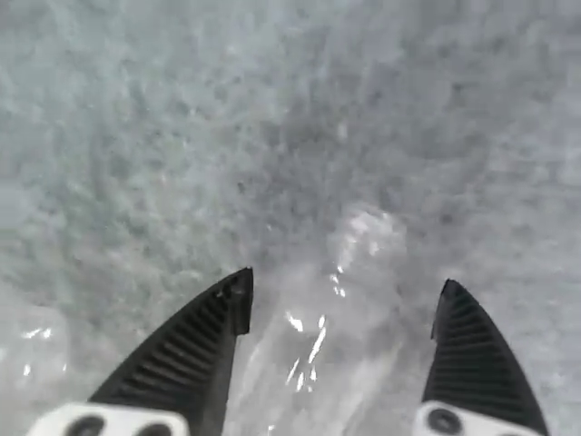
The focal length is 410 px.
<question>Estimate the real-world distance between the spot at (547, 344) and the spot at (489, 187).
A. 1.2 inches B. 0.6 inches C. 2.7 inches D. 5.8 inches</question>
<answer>C</answer>
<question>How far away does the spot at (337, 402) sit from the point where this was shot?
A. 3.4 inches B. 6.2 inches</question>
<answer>B</answer>
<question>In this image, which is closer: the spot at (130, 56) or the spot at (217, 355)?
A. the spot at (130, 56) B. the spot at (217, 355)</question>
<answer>B</answer>
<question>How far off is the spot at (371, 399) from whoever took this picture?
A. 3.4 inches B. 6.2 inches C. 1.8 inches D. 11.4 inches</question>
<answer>B</answer>
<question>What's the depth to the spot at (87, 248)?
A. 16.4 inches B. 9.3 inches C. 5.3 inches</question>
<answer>C</answer>
